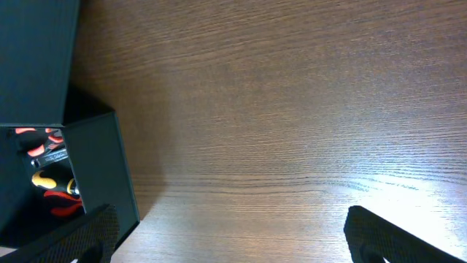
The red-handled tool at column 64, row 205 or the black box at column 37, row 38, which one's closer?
Looks like the black box.

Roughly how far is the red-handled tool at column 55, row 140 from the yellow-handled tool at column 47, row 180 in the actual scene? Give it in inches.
Around 2.5 in.

